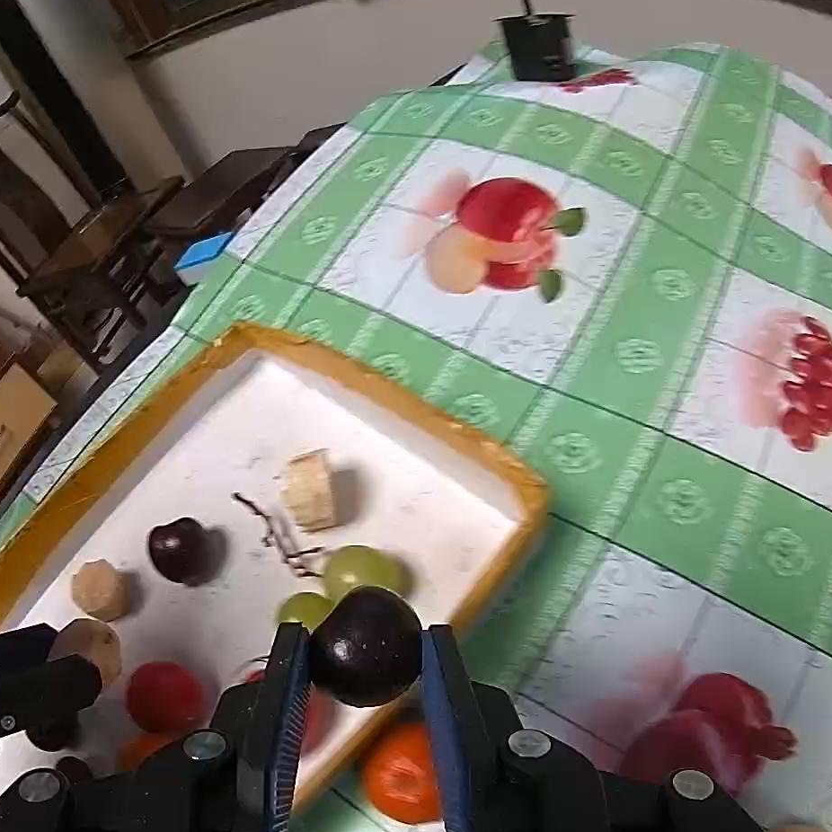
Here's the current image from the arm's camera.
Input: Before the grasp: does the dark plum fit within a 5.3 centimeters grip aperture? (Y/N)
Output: Y
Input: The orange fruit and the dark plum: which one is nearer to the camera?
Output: dark plum
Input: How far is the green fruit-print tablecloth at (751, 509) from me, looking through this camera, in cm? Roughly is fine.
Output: 18
